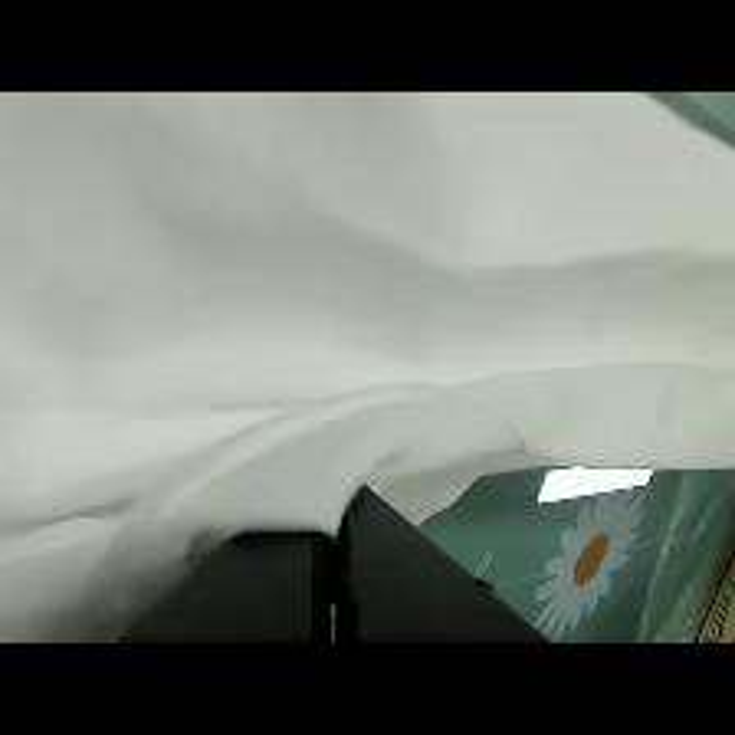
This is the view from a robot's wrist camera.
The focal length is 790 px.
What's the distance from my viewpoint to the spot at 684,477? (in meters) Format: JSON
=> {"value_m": 0.60}
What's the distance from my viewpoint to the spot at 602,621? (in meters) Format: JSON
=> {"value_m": 0.61}
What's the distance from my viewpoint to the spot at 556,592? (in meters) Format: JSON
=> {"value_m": 0.53}
